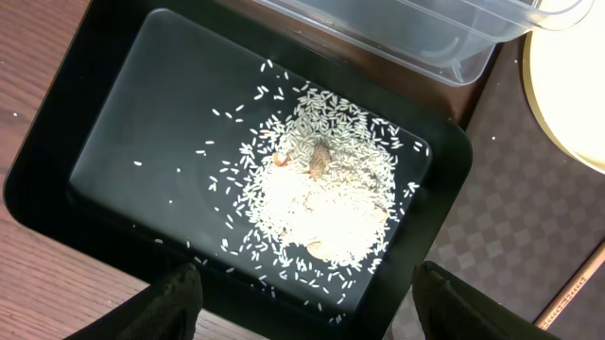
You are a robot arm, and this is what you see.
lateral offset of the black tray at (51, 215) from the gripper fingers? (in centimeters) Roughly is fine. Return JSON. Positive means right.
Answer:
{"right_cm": -18}
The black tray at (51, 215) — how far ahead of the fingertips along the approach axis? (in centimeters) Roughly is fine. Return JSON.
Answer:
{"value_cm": 11}
